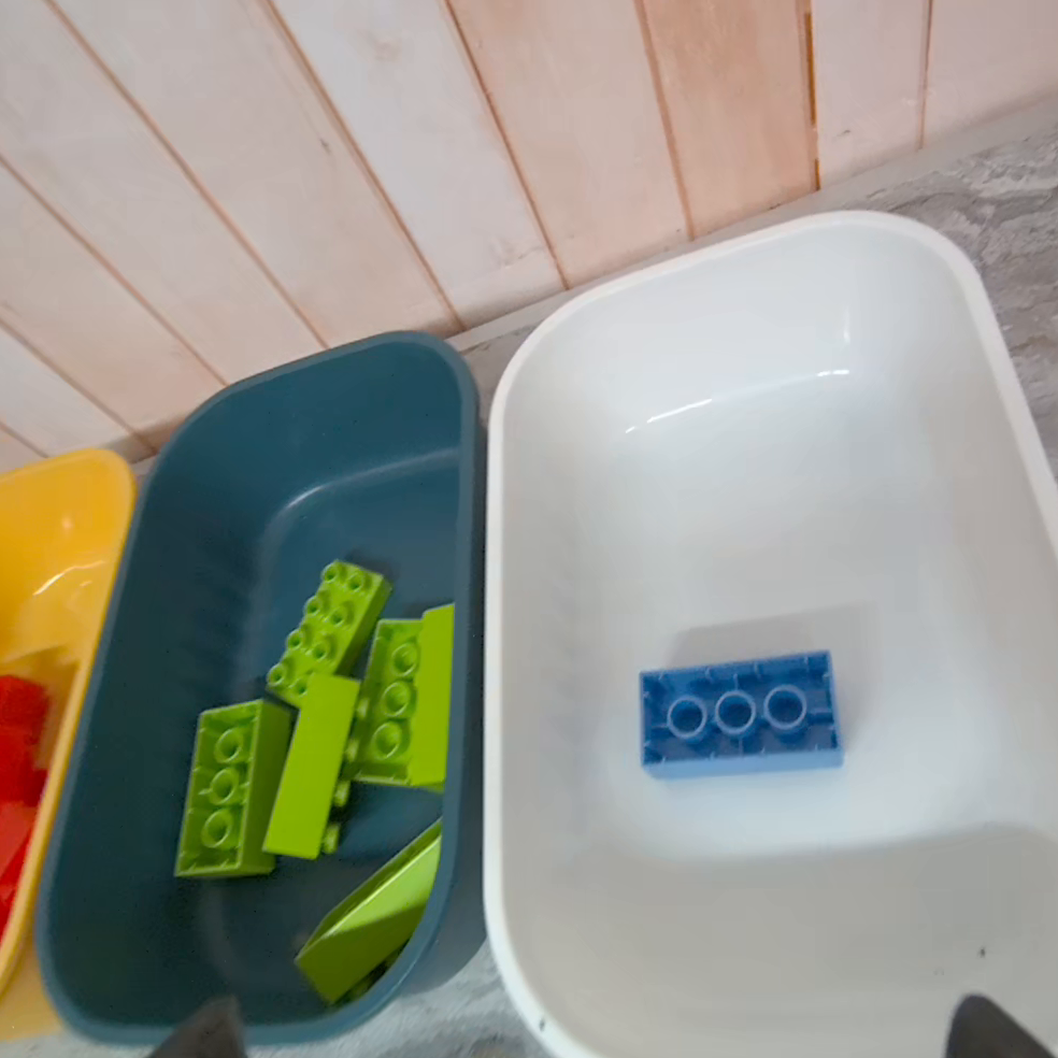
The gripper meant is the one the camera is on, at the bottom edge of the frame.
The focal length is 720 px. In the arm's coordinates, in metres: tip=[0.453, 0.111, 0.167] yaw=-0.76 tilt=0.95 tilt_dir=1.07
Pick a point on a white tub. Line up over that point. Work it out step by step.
White tub: at (898, 465)
Spot straight below the gripper: (771, 1017)
Gap right in the image ≈ 0.065 m
Gap up in the image ≈ 0.177 m
Image right, in the arm's axes = (cos(yaw), sin(yaw)) = (cos(-0.76), sin(-0.76)) = (0.725, -0.689)
Image up, in the arm's axes = (-sin(yaw), cos(yaw)) = (0.689, 0.725)
Move = gap right · image right + gap up · image up = 0.065 · (0.725, -0.689) + 0.177 · (0.689, 0.725) = (0.169, 0.084) m
New position = tip + move = (0.453, 0.111) + (0.169, 0.084) = (0.622, 0.195) m
Length of the move = √(0.169² + 0.084²) = 0.189 m
Lined up before the move (within 0.02 m)? 0.189 ≥ 0.02, so no
